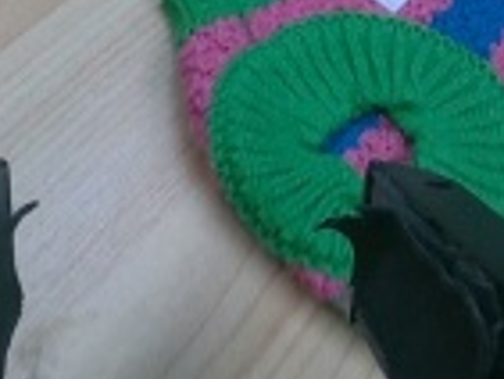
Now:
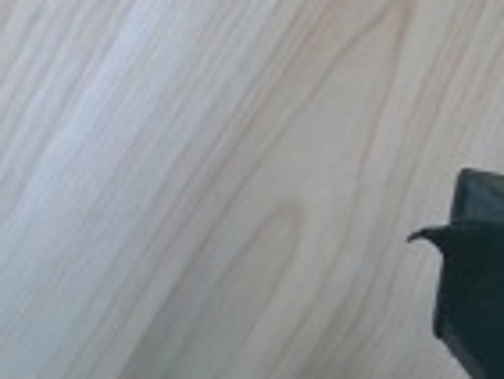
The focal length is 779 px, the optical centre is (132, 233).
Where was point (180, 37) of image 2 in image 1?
out of view
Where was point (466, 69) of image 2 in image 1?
out of view
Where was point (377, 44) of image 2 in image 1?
out of view
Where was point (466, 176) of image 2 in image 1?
on the gripper
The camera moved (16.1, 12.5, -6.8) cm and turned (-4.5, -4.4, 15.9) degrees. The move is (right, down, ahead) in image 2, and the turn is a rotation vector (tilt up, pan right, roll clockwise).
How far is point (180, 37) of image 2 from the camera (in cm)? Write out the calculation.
Match in image 1: out of view, so can't triangulate
Depth by eye ≈ 15.8 cm
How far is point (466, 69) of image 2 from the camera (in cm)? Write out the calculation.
Match in image 1: out of view, so can't triangulate
Depth by eye ≈ 14.6 cm
